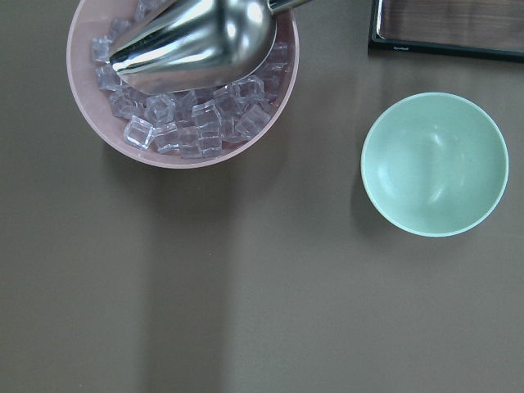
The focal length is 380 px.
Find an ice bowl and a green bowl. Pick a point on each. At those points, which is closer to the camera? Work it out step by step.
Ice bowl: pixel (93, 16), depth: about 34.3 cm
Green bowl: pixel (435, 163), depth: about 40.1 cm
Compare the depths: 34.3 < 40.1
Answer: ice bowl
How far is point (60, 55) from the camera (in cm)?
42.7
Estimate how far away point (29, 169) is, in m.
0.42
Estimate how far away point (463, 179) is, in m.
0.39
